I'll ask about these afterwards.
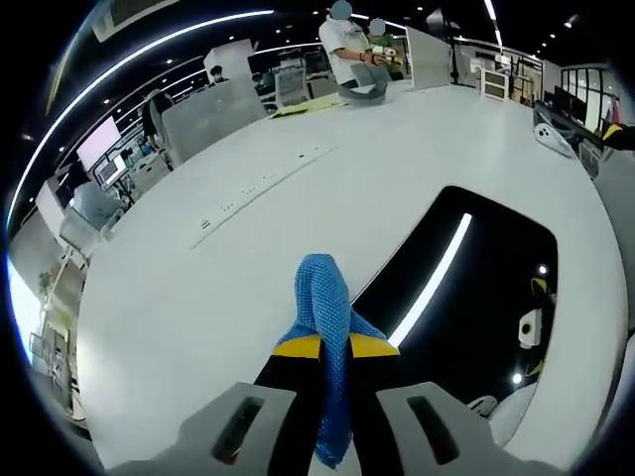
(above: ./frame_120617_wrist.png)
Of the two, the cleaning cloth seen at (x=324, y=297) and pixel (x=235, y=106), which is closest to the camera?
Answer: the cleaning cloth seen at (x=324, y=297)
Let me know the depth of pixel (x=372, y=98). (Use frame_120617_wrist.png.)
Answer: 0.553m
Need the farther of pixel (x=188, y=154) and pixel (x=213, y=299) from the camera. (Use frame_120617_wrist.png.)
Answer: pixel (x=188, y=154)
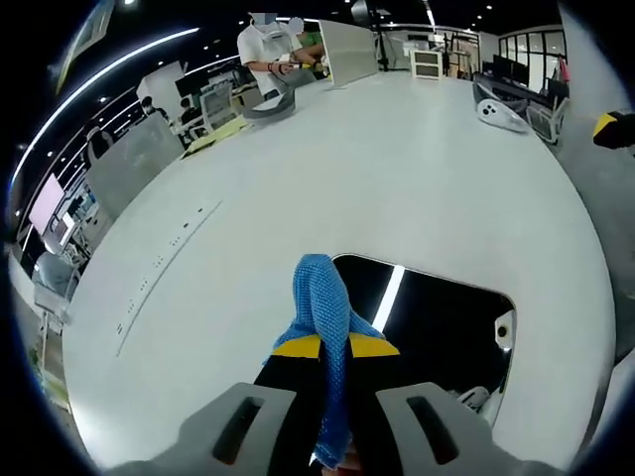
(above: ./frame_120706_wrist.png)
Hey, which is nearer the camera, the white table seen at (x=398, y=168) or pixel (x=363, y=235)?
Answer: pixel (x=363, y=235)
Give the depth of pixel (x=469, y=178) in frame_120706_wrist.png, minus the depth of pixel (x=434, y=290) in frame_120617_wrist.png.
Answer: 0.074m
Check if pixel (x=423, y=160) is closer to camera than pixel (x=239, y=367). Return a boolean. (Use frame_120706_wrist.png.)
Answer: false
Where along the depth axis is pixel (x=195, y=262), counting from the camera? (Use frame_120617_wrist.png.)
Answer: 0.217m
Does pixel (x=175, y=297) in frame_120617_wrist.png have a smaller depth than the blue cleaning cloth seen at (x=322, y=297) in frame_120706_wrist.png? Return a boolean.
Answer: false
